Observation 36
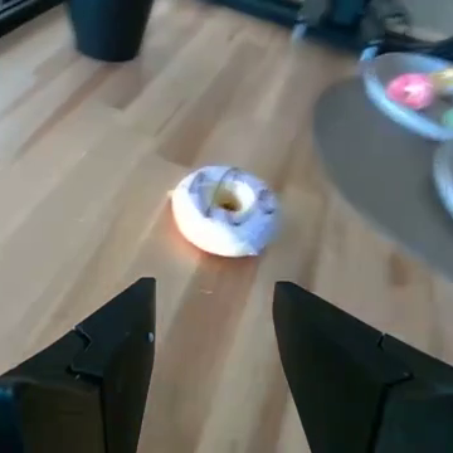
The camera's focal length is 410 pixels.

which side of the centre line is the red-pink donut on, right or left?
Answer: Right.
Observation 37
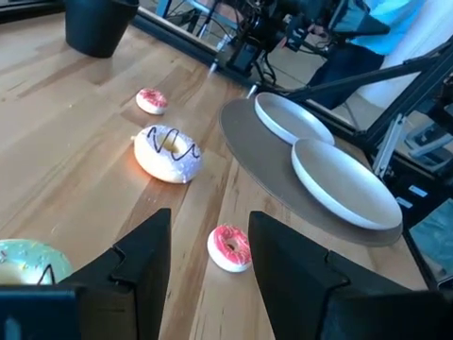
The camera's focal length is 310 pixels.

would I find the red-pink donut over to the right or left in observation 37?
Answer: Left.
